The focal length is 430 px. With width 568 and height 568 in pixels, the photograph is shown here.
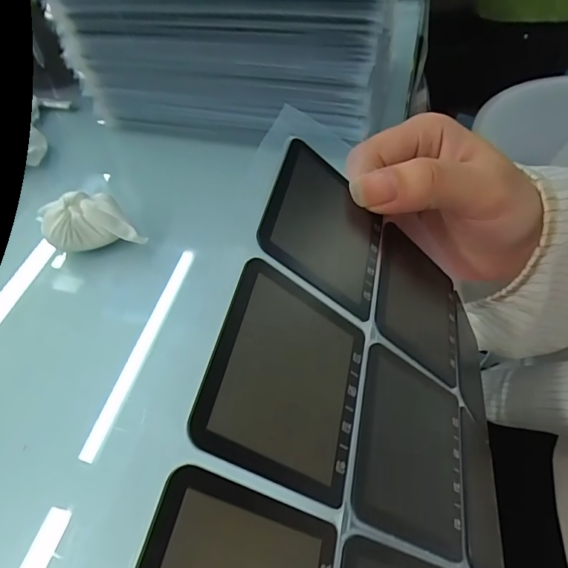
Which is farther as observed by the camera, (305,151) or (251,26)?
(251,26)

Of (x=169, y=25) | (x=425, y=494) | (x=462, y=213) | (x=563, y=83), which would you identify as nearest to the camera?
(x=425, y=494)

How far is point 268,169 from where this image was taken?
457mm

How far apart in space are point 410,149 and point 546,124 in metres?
0.925

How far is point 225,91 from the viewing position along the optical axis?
0.387m

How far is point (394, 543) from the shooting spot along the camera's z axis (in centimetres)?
12.2

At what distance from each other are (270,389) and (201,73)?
0.349m

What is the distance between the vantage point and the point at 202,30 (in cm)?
35.3

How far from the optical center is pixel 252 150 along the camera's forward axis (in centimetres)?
43.5

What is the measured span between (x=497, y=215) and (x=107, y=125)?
415 mm

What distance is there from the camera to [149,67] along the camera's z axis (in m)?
0.392

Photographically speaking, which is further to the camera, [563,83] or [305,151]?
[563,83]

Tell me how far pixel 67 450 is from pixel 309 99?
1.789ft

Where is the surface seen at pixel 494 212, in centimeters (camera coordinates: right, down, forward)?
(8.7, -3.0, 17.9)

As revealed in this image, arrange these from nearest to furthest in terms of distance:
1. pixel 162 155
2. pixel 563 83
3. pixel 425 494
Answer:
pixel 425 494
pixel 162 155
pixel 563 83

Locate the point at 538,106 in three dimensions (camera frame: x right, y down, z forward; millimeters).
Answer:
(513, -357, 874)

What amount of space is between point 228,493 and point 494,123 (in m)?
0.969

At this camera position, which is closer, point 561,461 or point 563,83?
point 561,461

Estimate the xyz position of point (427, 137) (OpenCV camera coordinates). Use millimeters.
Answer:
(64, -66, 195)

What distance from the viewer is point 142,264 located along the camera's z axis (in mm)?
582

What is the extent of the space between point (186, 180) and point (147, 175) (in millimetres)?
49

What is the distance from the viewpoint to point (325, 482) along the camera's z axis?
0.379ft

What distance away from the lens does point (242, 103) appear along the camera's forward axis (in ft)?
1.281
